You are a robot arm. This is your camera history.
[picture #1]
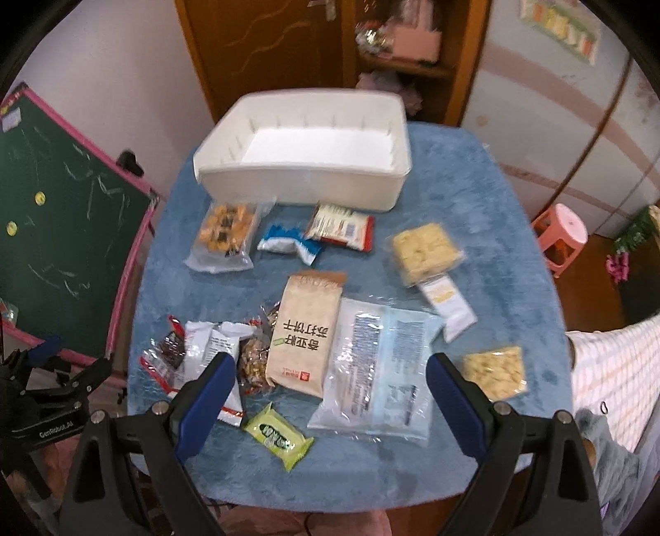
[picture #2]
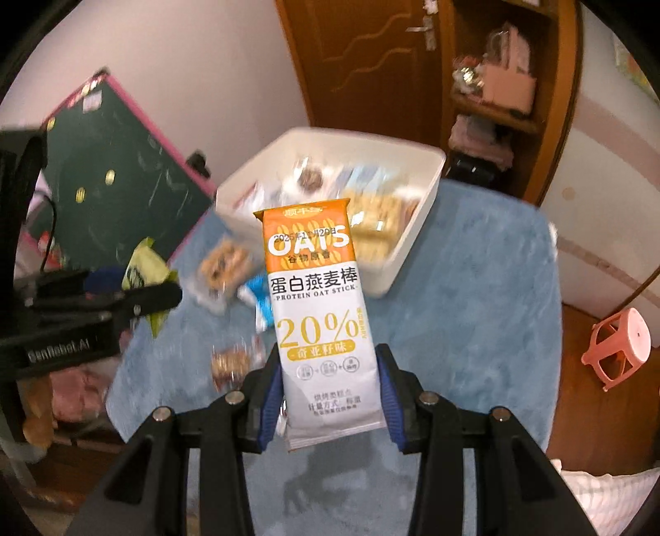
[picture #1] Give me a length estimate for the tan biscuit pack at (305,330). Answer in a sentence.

It comes to about 5.0 inches.

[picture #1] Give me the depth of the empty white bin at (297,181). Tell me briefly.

12.3 inches or so.

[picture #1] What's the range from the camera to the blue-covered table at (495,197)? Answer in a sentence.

The camera is 14.4 inches from the blue-covered table at (495,197).

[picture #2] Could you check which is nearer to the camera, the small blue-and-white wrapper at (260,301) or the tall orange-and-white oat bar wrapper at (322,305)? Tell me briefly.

the tall orange-and-white oat bar wrapper

